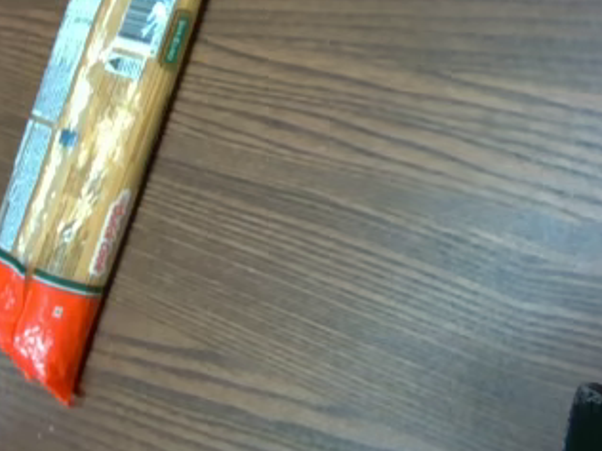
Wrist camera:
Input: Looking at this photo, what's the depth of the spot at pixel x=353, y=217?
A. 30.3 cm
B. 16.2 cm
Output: A
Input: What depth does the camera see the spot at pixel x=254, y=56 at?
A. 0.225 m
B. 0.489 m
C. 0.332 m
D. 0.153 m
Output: C
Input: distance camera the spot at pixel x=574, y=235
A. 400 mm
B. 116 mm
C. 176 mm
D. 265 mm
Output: D
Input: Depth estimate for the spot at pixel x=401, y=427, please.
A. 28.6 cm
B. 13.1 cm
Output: A
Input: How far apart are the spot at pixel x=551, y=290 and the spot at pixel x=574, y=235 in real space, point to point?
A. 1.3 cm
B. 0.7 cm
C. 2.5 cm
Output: C
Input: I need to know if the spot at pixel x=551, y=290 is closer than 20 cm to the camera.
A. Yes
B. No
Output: B
